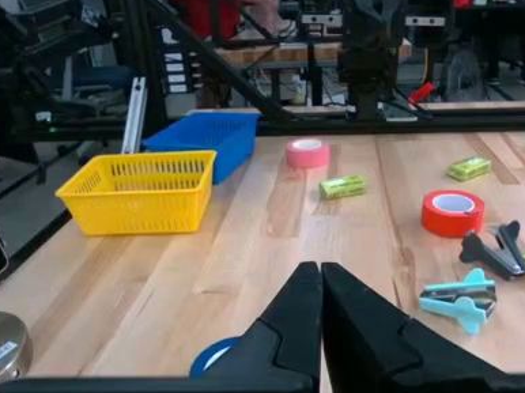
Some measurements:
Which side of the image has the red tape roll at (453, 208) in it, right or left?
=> right
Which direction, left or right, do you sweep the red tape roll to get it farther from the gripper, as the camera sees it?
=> right
